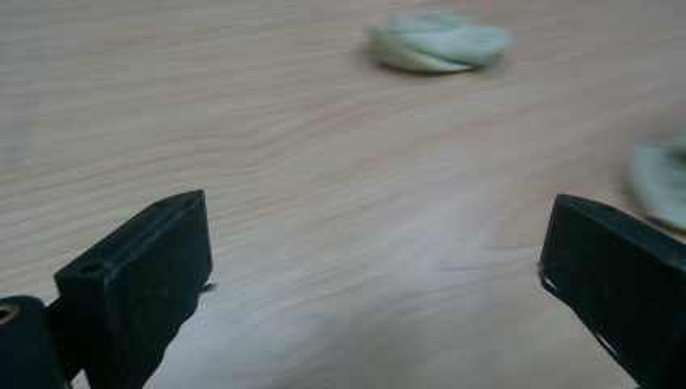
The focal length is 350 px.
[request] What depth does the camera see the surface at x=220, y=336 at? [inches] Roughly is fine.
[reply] 5 inches
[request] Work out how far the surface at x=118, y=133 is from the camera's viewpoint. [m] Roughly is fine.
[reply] 0.21 metres
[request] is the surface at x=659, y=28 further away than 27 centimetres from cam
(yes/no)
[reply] yes
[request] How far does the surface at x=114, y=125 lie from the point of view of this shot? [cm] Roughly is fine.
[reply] 21 centimetres
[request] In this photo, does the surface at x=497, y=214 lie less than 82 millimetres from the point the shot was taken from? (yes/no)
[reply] no
